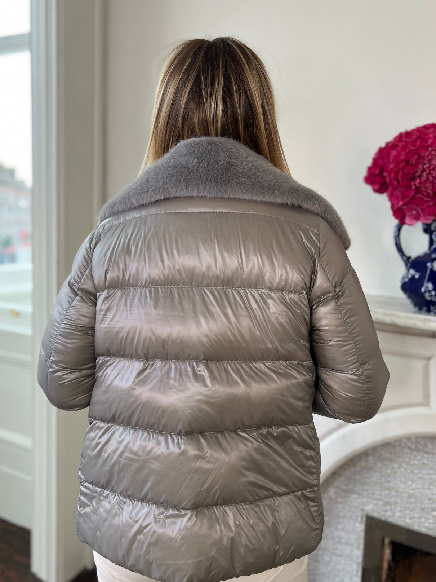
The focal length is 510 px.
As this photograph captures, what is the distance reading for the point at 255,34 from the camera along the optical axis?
1.54 metres

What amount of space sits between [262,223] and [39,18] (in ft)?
4.06

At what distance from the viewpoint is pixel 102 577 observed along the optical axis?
898 mm

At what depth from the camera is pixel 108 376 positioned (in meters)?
0.83

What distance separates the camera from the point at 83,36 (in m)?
1.66

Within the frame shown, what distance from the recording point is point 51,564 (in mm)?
1757

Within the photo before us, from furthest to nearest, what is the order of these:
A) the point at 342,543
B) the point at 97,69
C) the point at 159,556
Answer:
the point at 97,69 → the point at 342,543 → the point at 159,556

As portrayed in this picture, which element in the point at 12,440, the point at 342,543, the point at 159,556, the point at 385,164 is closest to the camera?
the point at 159,556

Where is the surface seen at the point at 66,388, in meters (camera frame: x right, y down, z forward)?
(-0.27, 0.18, 0.92)

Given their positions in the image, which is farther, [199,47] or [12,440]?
[12,440]

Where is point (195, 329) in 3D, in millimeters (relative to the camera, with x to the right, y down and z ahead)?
(-35, 58, 770)

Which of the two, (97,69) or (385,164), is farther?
(97,69)

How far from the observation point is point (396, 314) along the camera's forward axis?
1135 millimetres

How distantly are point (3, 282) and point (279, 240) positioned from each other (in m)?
1.81

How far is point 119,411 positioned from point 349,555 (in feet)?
3.24

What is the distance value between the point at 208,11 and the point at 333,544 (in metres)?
1.66

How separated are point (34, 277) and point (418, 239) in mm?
1193

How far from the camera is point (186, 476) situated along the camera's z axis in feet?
2.52

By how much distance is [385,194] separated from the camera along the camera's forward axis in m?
1.37

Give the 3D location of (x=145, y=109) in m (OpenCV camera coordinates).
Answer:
(-0.25, -0.62, 1.75)

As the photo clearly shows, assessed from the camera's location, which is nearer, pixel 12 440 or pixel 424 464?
pixel 424 464

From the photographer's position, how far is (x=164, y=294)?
2.60 feet

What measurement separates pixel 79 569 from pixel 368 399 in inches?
59.6
